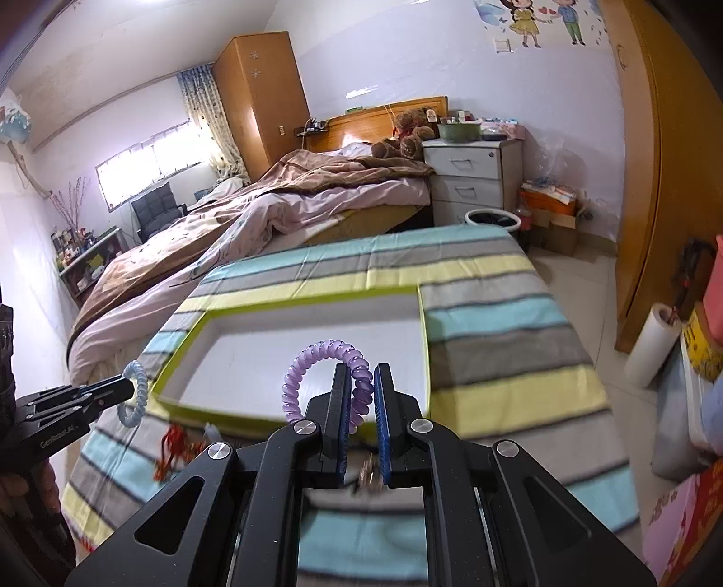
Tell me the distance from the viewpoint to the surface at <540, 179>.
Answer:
116.3 cm
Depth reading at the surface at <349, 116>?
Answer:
183.0 cm
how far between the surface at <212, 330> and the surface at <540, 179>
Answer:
160.7 cm
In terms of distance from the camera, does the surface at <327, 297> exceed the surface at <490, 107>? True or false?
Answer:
false
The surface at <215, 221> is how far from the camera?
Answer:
127.0 cm
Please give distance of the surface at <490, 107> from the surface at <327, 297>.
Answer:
159.7 cm
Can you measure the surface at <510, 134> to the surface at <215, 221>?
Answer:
156.7 cm
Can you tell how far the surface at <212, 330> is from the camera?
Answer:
34.4 cm
